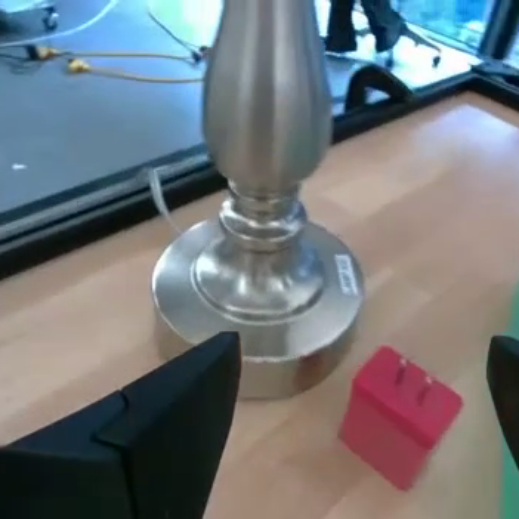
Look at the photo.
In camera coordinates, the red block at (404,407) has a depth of 209mm.
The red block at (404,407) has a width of 43mm.
